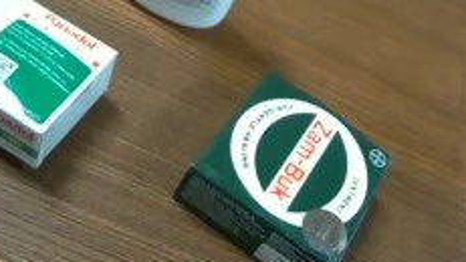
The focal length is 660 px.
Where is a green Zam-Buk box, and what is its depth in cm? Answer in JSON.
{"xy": [281, 184], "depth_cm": 24.0}
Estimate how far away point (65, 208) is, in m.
0.23
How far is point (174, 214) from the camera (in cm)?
24.7
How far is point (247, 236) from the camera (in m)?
0.24
